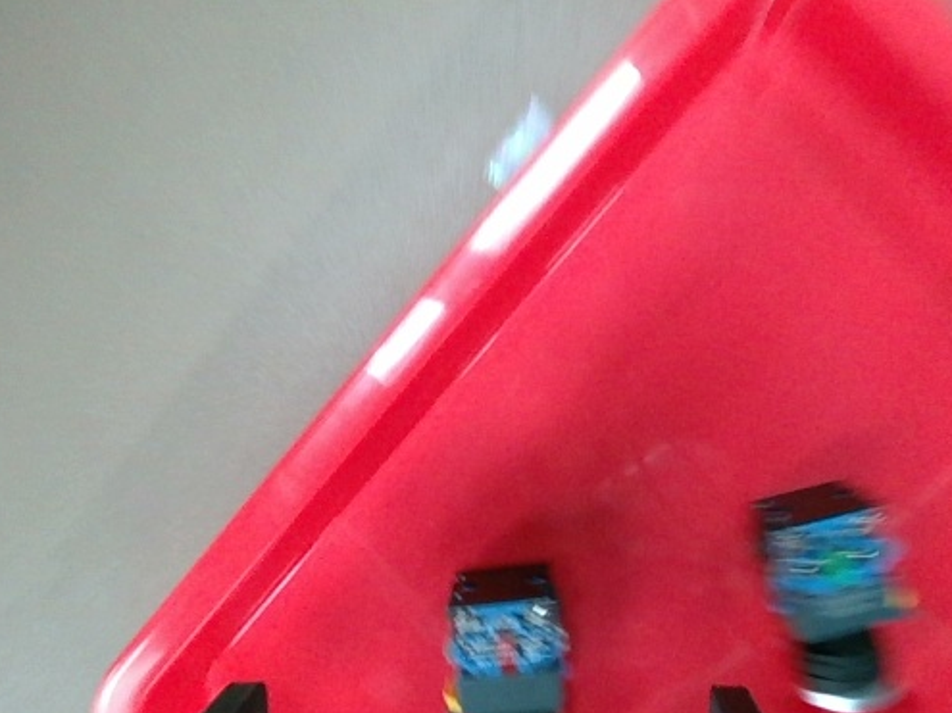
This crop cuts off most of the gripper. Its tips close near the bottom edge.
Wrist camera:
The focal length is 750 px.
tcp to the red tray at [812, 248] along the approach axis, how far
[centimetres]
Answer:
7.6 cm.
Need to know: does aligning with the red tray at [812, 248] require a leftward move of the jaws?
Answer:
No.
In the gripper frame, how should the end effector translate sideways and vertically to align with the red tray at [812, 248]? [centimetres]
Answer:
Right 9.5 cm, then up 10.9 cm.
